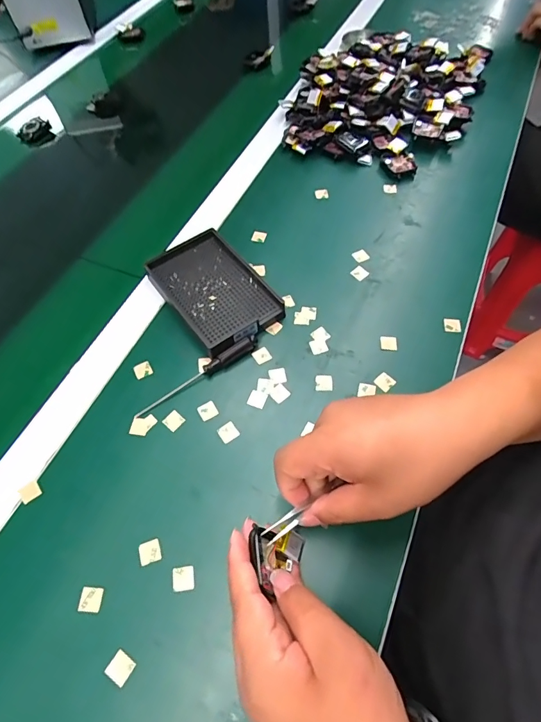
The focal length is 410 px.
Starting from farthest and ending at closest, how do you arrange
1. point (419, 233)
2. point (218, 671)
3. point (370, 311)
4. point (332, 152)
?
point (332, 152) > point (419, 233) > point (370, 311) > point (218, 671)

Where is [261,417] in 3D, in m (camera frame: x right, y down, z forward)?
(-0.008, 0.050, 0.372)

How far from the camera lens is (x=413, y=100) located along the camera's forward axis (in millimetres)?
564

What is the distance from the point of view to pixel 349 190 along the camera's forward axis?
1.741 feet

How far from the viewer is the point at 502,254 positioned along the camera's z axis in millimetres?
1213

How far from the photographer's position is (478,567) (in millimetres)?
287

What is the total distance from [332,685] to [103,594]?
0.597 ft

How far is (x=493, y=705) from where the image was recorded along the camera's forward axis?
0.799 ft

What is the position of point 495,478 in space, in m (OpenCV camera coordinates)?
(0.170, 0.088, 0.313)

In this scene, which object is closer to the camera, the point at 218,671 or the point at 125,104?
the point at 218,671

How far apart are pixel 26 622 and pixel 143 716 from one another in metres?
0.108

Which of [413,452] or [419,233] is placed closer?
[413,452]

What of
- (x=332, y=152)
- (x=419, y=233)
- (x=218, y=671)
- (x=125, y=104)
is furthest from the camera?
(x=125, y=104)

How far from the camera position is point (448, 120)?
547 mm

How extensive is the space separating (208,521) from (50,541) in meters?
0.125

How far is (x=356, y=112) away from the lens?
0.555 m

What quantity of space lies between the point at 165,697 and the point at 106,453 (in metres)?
0.182

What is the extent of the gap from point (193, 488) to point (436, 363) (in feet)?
0.822

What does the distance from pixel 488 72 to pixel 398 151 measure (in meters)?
0.257

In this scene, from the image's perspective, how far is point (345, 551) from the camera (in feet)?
1.049

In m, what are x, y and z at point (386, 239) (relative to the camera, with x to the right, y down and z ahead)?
(0.134, -0.140, 0.475)

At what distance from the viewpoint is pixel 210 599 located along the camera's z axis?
303mm

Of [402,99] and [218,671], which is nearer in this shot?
[218,671]
